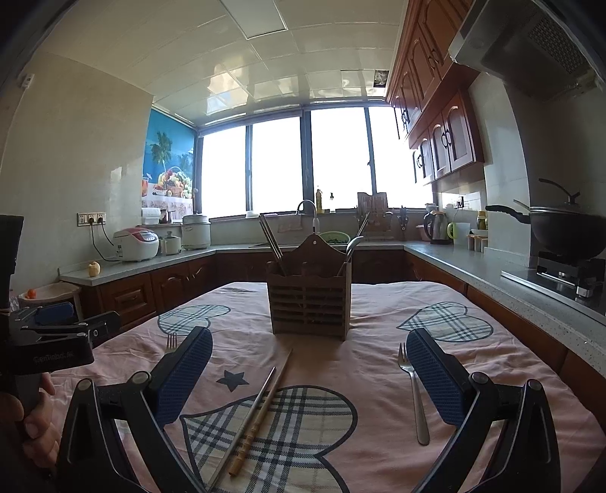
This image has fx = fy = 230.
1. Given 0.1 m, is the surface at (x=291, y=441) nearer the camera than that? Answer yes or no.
no
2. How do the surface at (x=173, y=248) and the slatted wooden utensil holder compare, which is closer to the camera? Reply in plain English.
The slatted wooden utensil holder is nearer.
